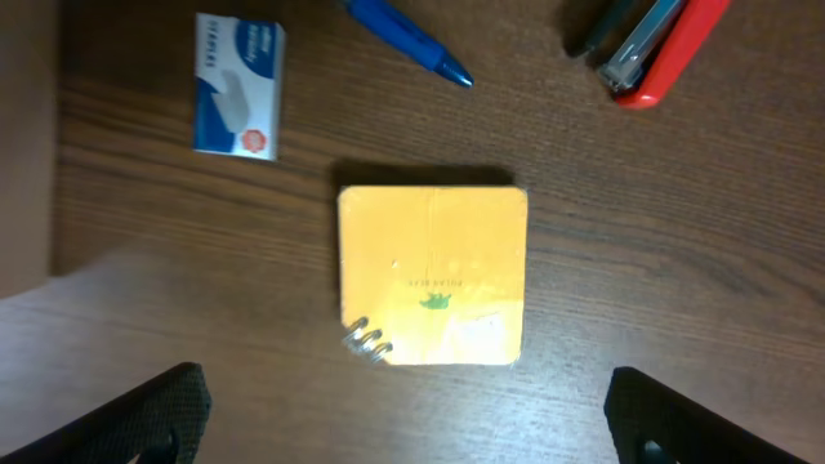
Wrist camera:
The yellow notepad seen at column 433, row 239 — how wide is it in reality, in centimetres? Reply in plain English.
The width across the yellow notepad seen at column 433, row 239 works out to 7.9 cm.
